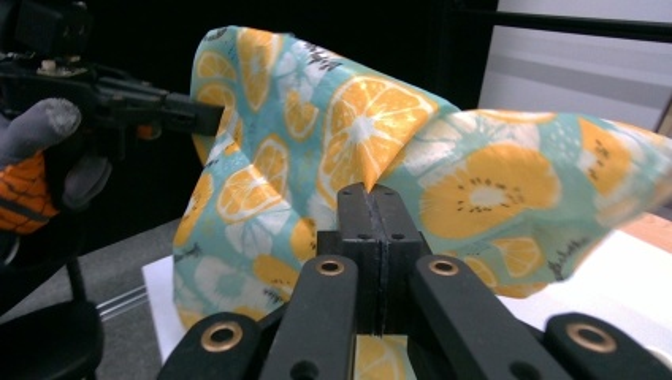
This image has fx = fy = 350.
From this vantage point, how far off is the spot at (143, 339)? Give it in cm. 110.4cm
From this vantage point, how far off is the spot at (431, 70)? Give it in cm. 142.3cm
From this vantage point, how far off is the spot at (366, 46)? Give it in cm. 137.0cm
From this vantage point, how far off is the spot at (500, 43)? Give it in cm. 148.0cm
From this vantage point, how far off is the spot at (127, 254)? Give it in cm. 140.8cm
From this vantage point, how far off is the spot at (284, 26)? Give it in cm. 117.2cm
